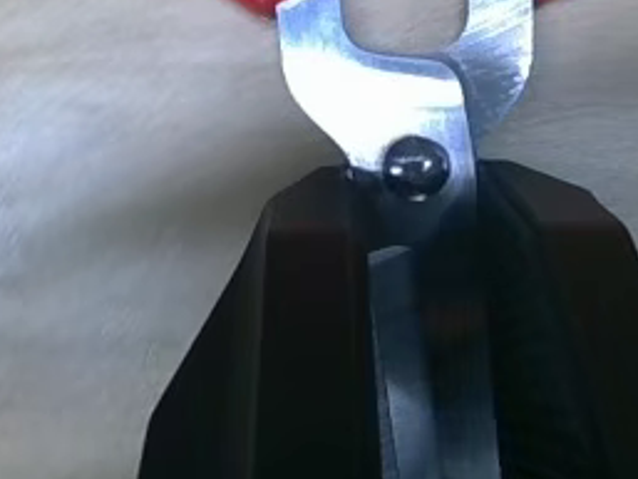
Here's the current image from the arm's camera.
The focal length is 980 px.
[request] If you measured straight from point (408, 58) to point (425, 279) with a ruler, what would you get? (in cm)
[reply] about 2.3 cm
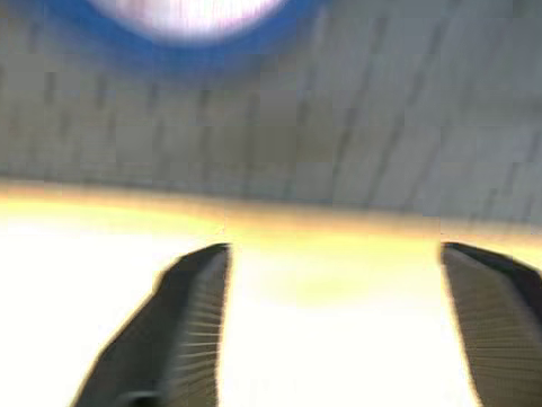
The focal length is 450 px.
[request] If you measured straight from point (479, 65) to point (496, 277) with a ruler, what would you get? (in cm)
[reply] about 16.0 cm
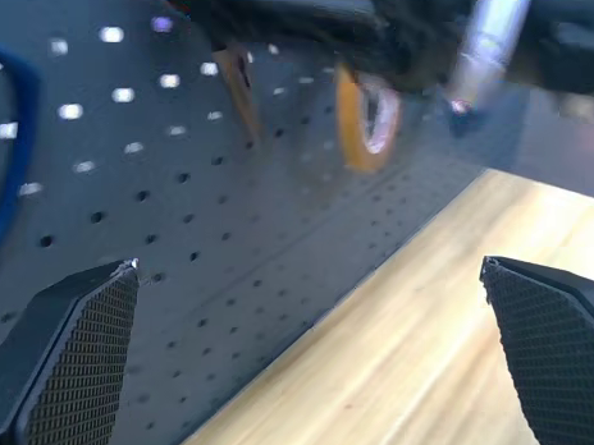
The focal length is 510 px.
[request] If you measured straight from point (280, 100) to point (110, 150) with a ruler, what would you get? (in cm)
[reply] about 10.6 cm
